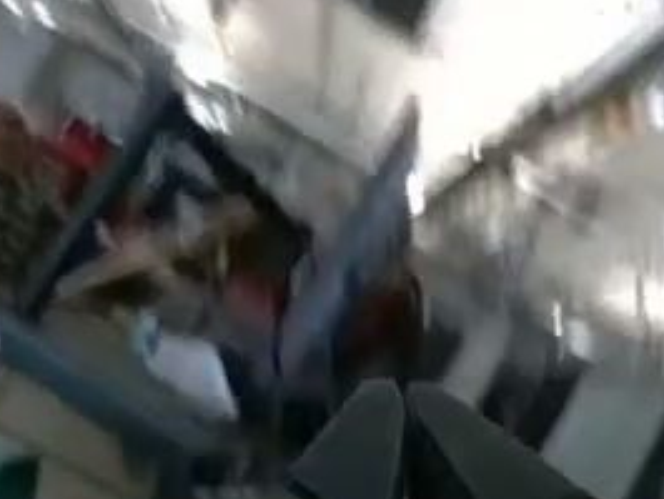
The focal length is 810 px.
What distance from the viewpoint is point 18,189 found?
3.82 metres

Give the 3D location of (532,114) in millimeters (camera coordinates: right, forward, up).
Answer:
(943, 3847, 636)

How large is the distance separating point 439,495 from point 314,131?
4462 mm

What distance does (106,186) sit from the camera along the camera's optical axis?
3.711 feet

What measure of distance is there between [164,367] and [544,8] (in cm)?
268.7

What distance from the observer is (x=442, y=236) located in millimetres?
4246

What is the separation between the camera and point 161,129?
3.711 ft

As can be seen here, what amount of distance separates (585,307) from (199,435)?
11.628 ft

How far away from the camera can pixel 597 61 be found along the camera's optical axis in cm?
340.8

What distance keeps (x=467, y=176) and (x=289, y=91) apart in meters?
1.10

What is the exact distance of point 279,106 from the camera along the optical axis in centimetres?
448.2

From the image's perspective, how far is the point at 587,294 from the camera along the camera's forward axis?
13.708ft

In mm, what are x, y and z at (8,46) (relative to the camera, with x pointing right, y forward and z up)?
(-1671, 4201, 1046)

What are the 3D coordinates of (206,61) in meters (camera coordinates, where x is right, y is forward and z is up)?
(-0.693, 4.506, 1.034)

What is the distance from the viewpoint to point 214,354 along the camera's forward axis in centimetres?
115.4

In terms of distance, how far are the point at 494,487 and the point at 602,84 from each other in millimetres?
3654

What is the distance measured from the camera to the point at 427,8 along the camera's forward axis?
3586 mm
